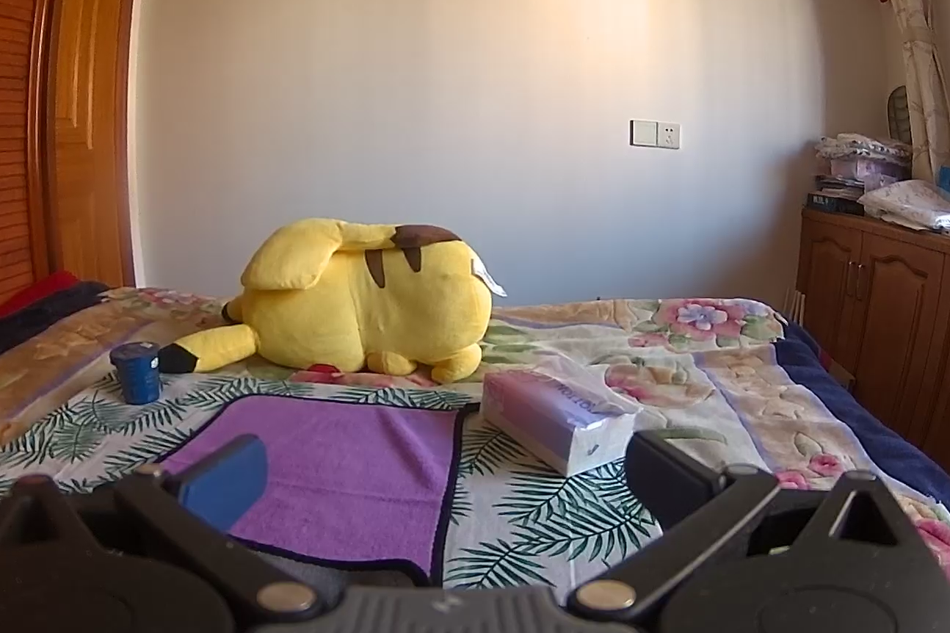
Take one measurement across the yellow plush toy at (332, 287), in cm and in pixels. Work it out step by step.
Actual size: about 21.3 cm
Edges: (329, 365), (335, 220)
Apparent size = sqrt((335 - 329)^2 + (365 - 220)^2) = 145 px
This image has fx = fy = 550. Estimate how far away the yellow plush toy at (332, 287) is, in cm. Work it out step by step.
Distance from the camera = focal length * actual size / apparent size = 550 * 21.3 / 145 = 80.8 cm
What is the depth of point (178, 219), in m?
1.85
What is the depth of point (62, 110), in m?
1.38
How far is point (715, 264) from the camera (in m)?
1.68
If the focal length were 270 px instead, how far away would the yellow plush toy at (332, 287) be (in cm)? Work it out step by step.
Distance from the camera = focal length * actual size / apparent size = 270 * 21.3 / 145 = 39.7 cm
